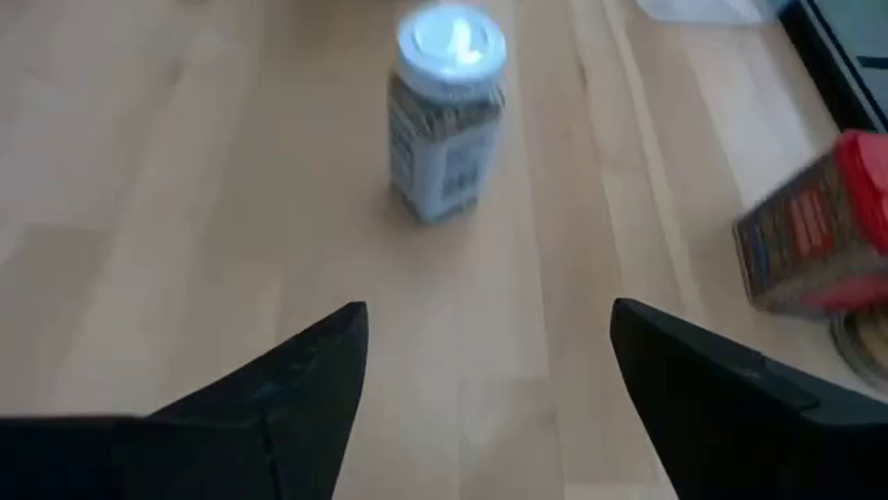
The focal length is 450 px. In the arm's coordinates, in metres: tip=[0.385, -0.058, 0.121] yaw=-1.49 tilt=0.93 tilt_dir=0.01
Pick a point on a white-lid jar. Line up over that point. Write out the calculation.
White-lid jar: at (451, 40)
Spot straight below the gripper: (442, 430)
Error right in the image ≈ -0.008 m
Error up in the image ≈ 0.121 m
Image right, in the arm's axes = (cos(yaw), sin(yaw)) = (cos(-1.49), sin(-1.49)) = (0.081, -0.997)
Image up, in the arm's axes = (-sin(yaw), cos(yaw)) = (0.997, 0.081)
Move = error right * image right + error up * image up = -0.008 * (0.081, -0.997) + 0.121 * (0.997, 0.081) = (0.120, 0.018) m
New position = tip + move = (0.385, -0.058) + (0.120, 0.018) = (0.505, -0.040) m
Length of the move = sqrt(0.120^2 + 0.018^2) = 0.121 m
Already lined up (within 0.02 m)? 0.121 >= 0.02, so no
